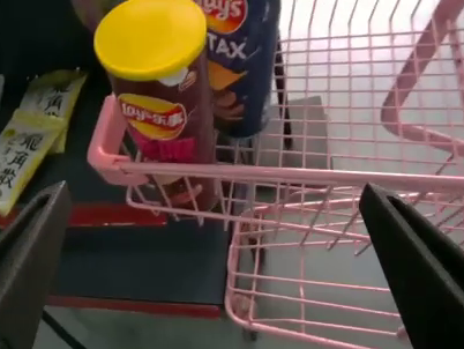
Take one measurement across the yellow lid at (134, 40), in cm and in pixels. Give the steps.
True size ≈ 6.7 cm
Endpoints: (95, 40), (204, 40)
Size in pixels = 204 − 95 = 109 px
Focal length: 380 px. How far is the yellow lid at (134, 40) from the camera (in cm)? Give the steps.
Distance from the camera = focal length × true size / size in pixels = 380 × 6.7 / 109 = 23.4 cm
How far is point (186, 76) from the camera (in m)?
0.229
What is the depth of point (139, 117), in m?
0.266
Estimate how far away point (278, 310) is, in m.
0.903
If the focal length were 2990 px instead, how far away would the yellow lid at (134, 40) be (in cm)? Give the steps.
Distance from the camera = focal length × true size / size in pixels = 2990 × 6.7 / 109 = 183.8 cm
